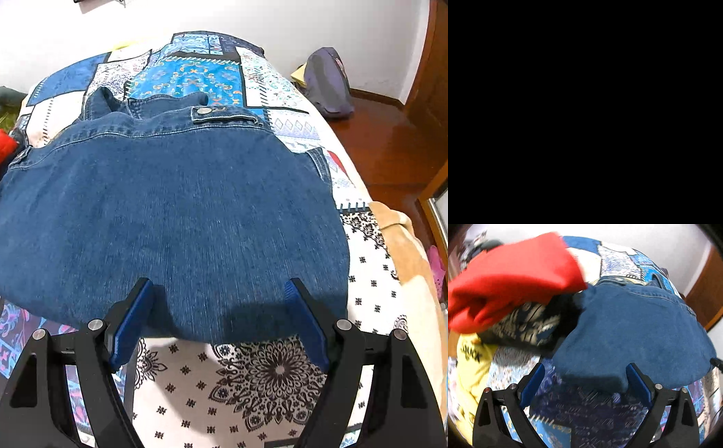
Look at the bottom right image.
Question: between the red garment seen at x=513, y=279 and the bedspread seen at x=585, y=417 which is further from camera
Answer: the bedspread

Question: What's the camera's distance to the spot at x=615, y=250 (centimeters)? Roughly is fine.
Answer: 40 centimeters

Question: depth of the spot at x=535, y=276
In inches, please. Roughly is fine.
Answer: 3 inches

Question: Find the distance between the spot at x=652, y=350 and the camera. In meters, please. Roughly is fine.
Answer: 0.13 meters

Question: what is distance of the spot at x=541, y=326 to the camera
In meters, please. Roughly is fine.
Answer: 0.12 meters

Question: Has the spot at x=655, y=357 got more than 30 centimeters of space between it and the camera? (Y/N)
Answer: N

